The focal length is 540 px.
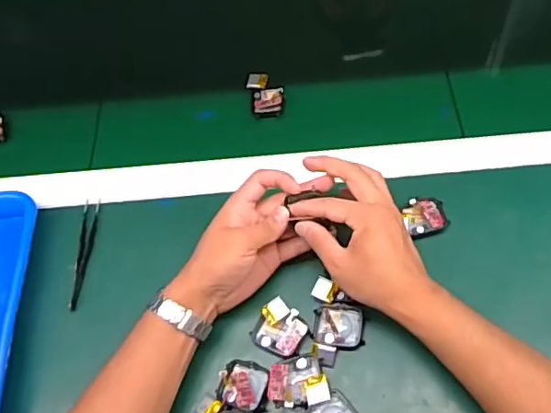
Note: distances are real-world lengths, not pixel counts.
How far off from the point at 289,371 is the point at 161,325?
0.115 metres

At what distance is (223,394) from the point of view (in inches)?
18.72

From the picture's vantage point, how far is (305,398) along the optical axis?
45.8cm

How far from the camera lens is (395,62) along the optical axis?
3.693ft

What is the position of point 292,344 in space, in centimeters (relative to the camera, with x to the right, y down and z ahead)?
(1.7, 12.1, 48.0)

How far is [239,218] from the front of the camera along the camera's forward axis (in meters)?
0.485

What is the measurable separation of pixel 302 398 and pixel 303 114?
310mm

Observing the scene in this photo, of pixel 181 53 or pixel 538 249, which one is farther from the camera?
pixel 181 53

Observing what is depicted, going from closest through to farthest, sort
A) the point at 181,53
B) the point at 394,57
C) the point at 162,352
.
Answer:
the point at 162,352
the point at 394,57
the point at 181,53

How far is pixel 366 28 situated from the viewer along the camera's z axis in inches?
49.64

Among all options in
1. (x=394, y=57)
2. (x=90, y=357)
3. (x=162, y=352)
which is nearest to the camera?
(x=162, y=352)

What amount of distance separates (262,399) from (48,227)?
0.270 metres

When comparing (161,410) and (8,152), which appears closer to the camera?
(161,410)

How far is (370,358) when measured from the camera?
1.561ft

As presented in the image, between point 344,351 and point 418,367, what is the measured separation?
0.218 ft

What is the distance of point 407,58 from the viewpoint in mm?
1096

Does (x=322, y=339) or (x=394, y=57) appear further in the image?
(x=394, y=57)

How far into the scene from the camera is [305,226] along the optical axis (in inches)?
18.48

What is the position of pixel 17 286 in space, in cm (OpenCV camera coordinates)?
(-22.9, 7.1, 52.6)

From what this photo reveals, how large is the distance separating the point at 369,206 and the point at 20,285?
12.87 inches

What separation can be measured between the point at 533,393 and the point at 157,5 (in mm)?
1087

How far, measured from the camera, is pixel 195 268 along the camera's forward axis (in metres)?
0.470

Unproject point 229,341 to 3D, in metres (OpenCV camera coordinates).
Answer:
(-0.038, 0.119, 0.492)
